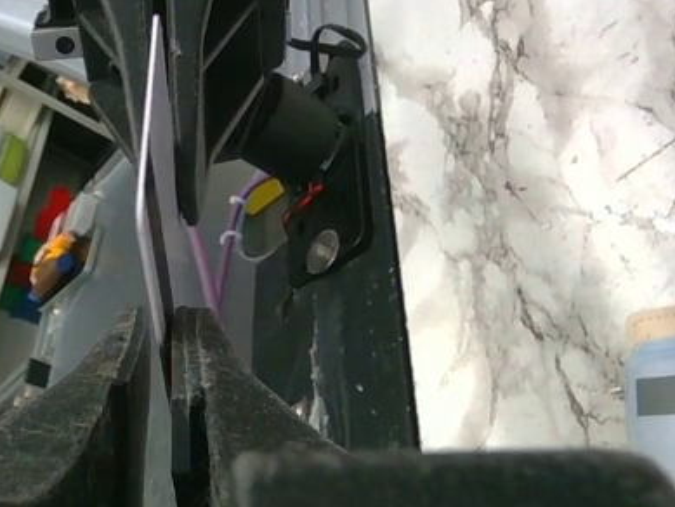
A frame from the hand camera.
Prompt: The point at (39, 92) closer than 5000 mm to the lens? Answer yes or no.
Response: yes

Prompt: Which of the point at (339, 125) and the point at (328, 18) is the camera farther from?
Response: the point at (328, 18)

Prompt: Distance of the point at (39, 92) relative to the point at (196, 120)?
Response: 2669 mm

Prompt: Between the point at (349, 242) and the point at (196, 120), which is nearer the lens?
Response: the point at (196, 120)

Prompt: how far is the point at (646, 368) from the point at (349, 242) in real life
Response: 210 mm

